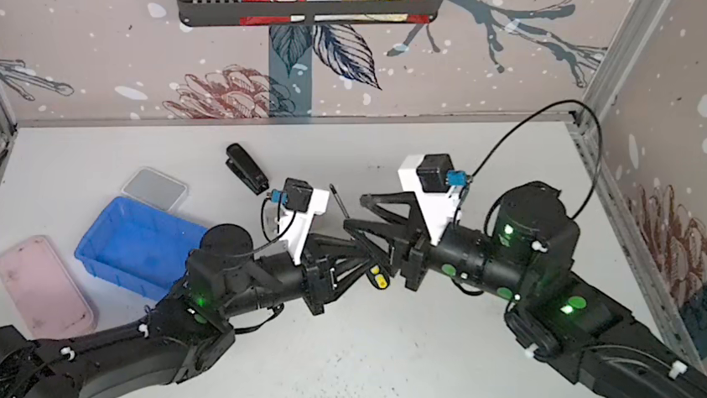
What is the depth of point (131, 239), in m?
1.059
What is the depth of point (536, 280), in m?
0.565
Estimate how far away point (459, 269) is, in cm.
63.4
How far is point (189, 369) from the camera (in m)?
0.640
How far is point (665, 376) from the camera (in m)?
0.500
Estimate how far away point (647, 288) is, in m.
1.017
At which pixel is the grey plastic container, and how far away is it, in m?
(153, 186), 1.112 m
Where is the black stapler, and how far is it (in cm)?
(254, 179), 110.7 cm
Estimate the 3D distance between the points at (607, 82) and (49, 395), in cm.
115.6
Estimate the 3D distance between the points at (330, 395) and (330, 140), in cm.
52.7
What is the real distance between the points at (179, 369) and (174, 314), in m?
0.062
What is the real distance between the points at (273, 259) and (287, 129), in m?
0.589
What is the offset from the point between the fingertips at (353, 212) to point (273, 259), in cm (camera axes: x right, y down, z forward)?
-9.3, 5.5, -0.3
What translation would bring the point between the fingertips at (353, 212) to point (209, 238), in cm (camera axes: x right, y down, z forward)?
-16.2, 2.4, -6.7
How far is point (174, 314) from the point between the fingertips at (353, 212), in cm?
23.3
